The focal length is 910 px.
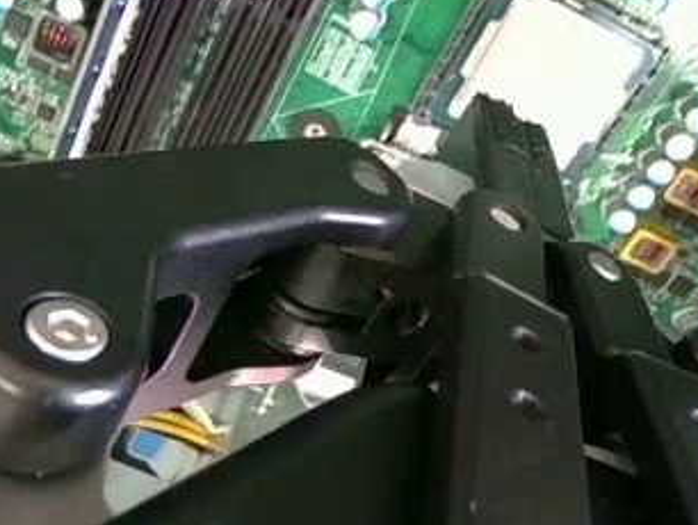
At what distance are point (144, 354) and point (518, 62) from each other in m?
0.134

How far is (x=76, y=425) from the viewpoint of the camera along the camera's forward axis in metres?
0.071

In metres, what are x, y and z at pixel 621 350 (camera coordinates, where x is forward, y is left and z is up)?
(0.107, -0.033, -0.011)

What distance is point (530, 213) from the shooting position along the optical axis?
124mm

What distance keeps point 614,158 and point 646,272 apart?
3.4cm

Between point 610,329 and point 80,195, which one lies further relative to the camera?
point 610,329

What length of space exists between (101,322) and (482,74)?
0.439 feet

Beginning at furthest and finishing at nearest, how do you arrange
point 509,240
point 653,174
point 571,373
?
1. point 653,174
2. point 509,240
3. point 571,373

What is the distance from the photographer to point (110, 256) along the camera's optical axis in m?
0.083

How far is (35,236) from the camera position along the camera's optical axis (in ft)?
0.266

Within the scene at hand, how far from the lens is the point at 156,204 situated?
92mm

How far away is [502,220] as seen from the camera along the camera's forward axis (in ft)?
0.386

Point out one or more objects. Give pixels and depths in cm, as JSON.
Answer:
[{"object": "cpu", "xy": [562, 53], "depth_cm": 18.7}]

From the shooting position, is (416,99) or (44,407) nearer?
(44,407)

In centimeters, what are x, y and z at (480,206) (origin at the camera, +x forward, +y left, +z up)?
(11.7, -1.7, 0.7)

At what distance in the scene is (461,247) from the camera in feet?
0.357

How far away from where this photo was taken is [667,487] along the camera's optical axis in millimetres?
84
